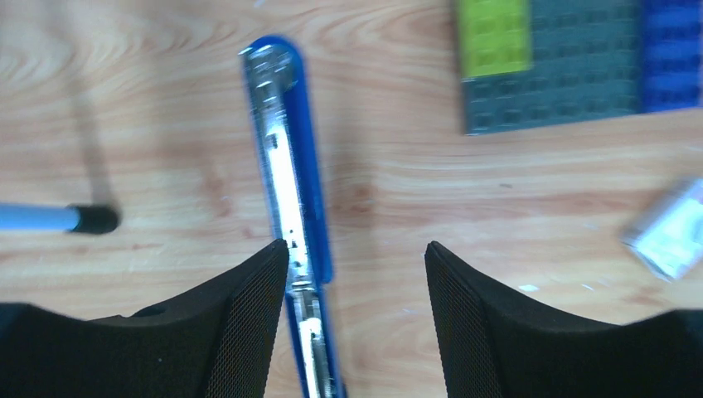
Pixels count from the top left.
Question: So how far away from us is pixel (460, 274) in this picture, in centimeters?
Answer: 10.4 centimeters.

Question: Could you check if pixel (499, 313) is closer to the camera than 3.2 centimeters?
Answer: No.

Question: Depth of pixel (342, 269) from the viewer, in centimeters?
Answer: 23.4 centimeters.

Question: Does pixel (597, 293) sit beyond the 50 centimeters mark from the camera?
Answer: No.

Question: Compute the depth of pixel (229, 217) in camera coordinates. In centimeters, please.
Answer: 23.0 centimeters.

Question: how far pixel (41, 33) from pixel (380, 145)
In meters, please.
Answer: 0.216 meters.

